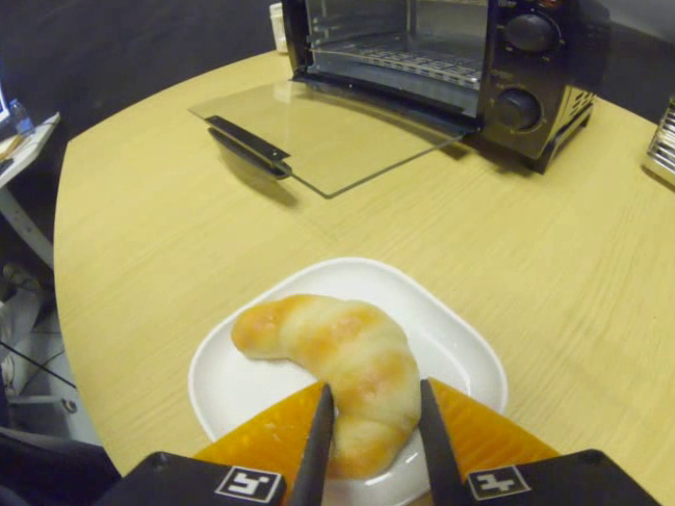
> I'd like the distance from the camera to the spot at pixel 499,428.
Roughly 9.1 centimeters.
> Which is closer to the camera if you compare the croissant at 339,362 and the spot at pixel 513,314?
It's the croissant at 339,362.
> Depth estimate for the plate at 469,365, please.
15.5 centimeters from the camera.
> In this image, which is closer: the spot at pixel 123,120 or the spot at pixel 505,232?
The spot at pixel 505,232 is closer.
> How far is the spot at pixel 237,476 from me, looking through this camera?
Estimated at 6.5 centimeters.
